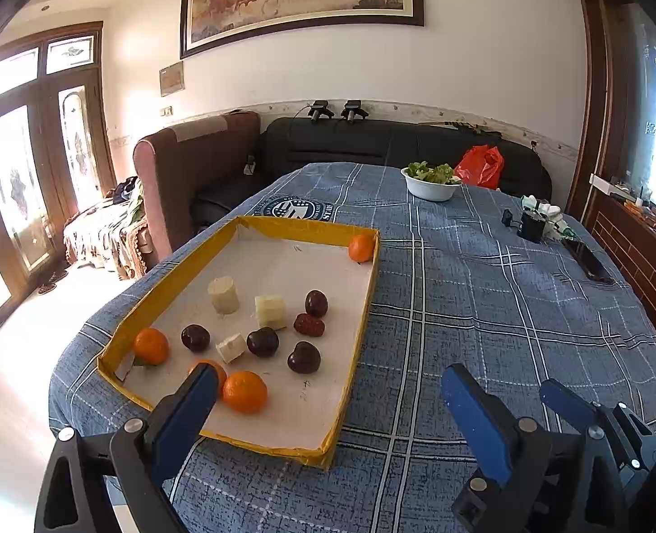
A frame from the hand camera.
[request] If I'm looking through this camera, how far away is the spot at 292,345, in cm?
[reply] about 26.3 centimetres
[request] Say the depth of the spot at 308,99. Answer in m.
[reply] about 1.680 metres
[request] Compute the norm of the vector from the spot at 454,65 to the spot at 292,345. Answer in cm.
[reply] about 189.5 centimetres
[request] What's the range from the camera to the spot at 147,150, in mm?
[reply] about 1056 millimetres
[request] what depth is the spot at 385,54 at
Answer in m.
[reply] about 1.380 metres
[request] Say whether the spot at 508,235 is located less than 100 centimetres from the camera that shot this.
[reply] yep
